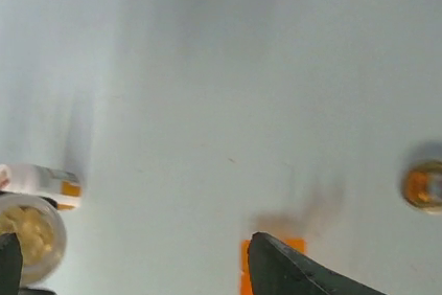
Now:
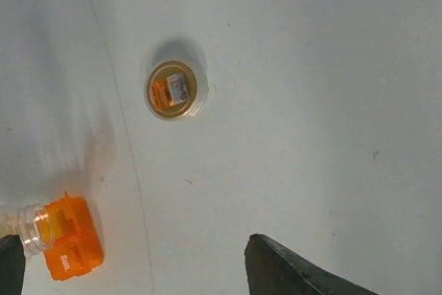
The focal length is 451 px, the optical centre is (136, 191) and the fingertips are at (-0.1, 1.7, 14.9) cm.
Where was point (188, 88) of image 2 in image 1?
out of view
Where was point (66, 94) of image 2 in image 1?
[306, 151]
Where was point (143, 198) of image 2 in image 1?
[358, 266]
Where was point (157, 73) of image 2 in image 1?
[421, 167]
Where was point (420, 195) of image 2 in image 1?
out of view
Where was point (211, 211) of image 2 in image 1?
out of view
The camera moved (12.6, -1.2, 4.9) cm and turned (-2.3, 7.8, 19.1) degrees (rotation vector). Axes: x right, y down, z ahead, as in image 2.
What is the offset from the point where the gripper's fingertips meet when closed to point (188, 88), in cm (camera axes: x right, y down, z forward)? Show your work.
In image 1: out of view, so can't triangulate
Estimated depth ≈ 27.7 cm
Right of the camera = (x - centre x) · depth / focal length = (188 - 136) · 27.7 / 451 = 3.2 cm
Down from the camera = (y - centre y) · depth / focal length = (88 - 191) · 27.7 / 451 = -6.3 cm
From the fingertips = (right, down, depth) - fingertips = (3.2, -6.3, 27.7) - (-0.1, 1.7, 14.9) = (3.3, -8.0, 12.8) cm
Between the fingers? no
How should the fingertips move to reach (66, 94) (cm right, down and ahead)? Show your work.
In image 1: (306, 151)
Lens distortion: small
Without the rotation = (306, 151) rotated by (2.3, -7.8, -19.1) degrees = (217, 93)
Parallax in x = 217 - 66 = 151 px
Pixels from centre = 217 - 136 = 81 px
Depth = (focal length · move right - pixels from centre · move ahead) / parallax = (451 · 12.6 - 81 · 4.9) / 151 = (5682.6 - 396.9) / 151 = 5285.7 / 151 = 35.0 cm
Right of the camera = (x - centre x) · depth / focal length = (66 - 136) · 35.0 / 451 = -5.4 cm
Down from the camera = (y - centre y) · depth / focal length = (94 - 191) · 35.0 / 451 = -7.5 cm
From the fingertips = (right, down, depth) - fingertips = (-5.4, -7.5, 35.0) - (-0.1, 1.7, 14.9) = (-5.3, -9.2, 20.1) cm
Between the fingers? no
